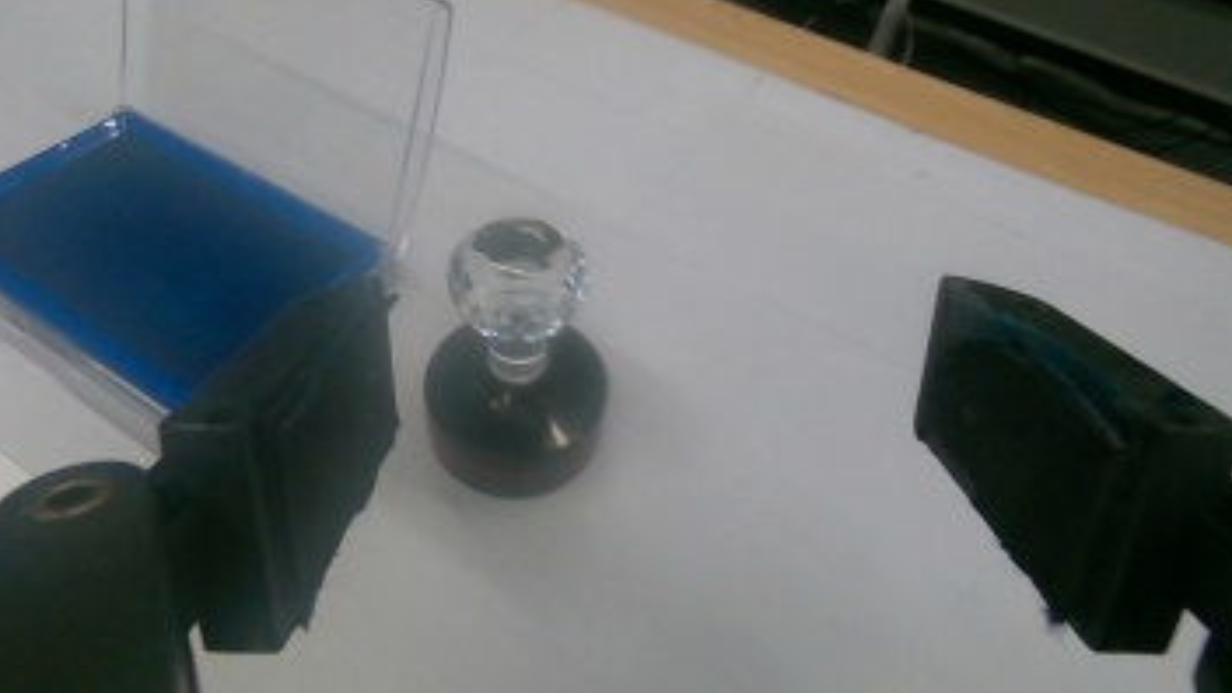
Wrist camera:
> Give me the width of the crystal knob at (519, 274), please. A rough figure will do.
3 cm
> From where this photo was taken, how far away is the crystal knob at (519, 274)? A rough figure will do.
18 cm
